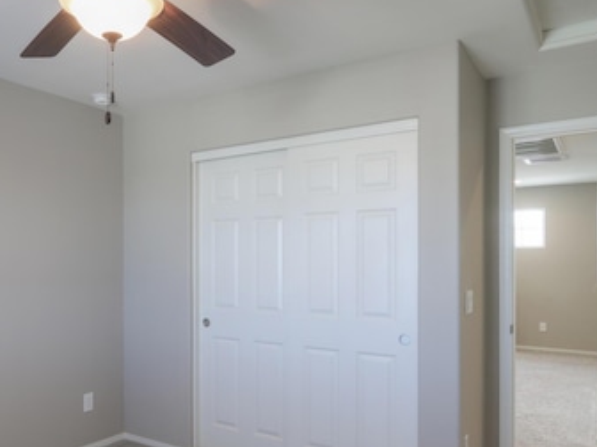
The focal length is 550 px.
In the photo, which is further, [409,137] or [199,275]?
[199,275]

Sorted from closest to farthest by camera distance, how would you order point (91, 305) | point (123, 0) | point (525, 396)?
point (123, 0) < point (91, 305) < point (525, 396)

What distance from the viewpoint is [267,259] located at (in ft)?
11.5

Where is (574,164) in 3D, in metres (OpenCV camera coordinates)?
(3.08, -0.64, 6.82)

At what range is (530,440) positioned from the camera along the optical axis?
4.21m

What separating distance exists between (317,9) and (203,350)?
228 centimetres

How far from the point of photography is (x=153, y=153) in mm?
3933

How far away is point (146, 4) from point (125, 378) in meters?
3.02

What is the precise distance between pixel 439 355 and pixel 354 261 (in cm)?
68

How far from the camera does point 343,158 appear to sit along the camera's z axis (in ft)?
10.6

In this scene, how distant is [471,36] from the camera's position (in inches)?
115

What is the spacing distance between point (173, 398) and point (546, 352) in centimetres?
629

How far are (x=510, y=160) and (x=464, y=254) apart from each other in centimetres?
89

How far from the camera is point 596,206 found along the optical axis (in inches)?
323

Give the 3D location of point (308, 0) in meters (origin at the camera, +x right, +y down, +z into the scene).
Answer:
(0.02, -0.93, 2.46)

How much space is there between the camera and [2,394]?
9.98 ft

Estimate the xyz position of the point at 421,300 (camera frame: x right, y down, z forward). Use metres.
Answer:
(0.62, 0.41, 2.94)

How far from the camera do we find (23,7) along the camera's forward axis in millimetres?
2348

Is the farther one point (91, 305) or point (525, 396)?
point (525, 396)

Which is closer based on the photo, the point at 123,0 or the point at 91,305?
the point at 123,0

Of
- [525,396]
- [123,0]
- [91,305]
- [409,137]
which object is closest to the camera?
[123,0]

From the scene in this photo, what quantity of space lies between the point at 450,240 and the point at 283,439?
1.60 metres

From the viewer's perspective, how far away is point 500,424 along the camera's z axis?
3419 mm
